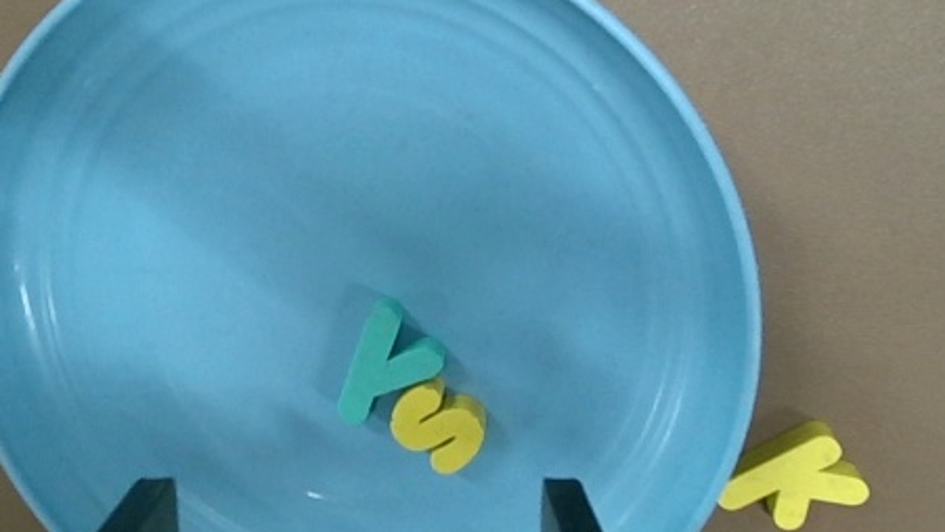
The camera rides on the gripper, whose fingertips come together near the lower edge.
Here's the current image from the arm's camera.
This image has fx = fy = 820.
Measured left/right from the fingertips, the blue plate seen at (298, 116) sits 2 cm left.
